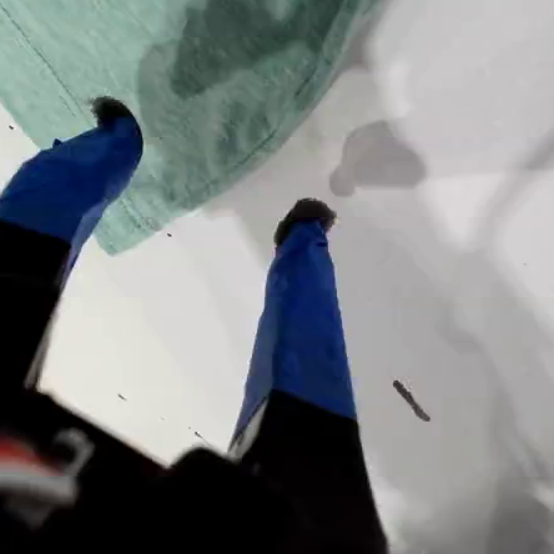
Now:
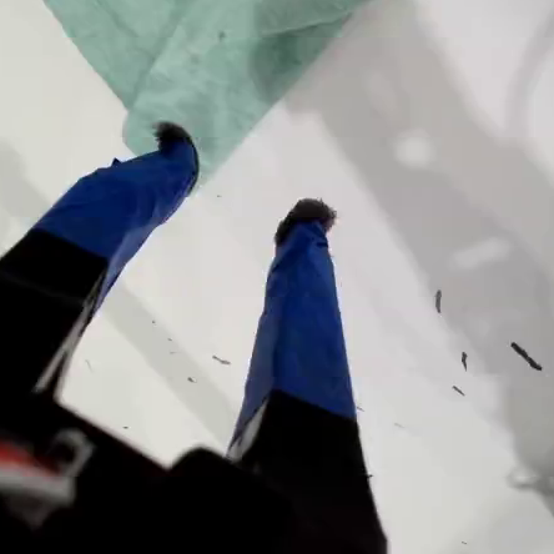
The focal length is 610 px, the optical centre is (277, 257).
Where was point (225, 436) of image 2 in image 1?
hidden
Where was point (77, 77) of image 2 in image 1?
out of view
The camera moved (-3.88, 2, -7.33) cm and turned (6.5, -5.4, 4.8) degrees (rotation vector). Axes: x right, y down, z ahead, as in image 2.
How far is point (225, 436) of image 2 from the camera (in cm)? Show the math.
Match in image 1: hidden, so can't triangulate
Estimated depth ≈ 34.7 cm
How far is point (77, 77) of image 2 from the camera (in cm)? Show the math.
Match in image 1: out of view, so can't triangulate
Estimated depth ≈ 27.6 cm
